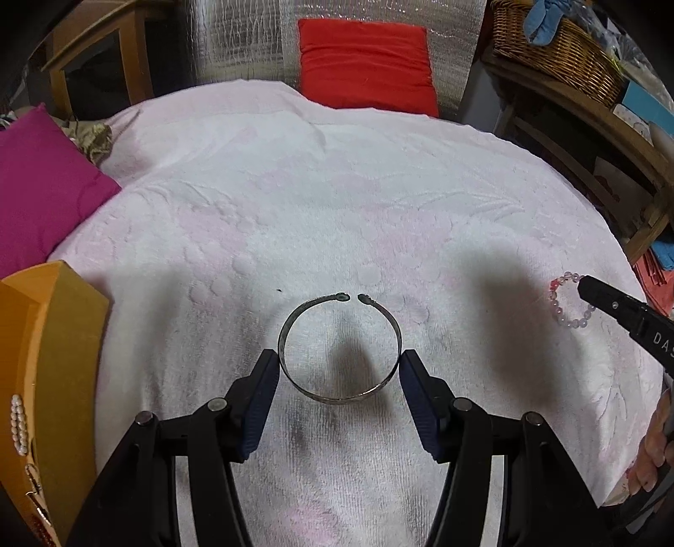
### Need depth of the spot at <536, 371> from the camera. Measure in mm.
Roughly 149 millimeters

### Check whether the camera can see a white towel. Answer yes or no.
Yes

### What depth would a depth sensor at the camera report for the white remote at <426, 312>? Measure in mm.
No white remote in view

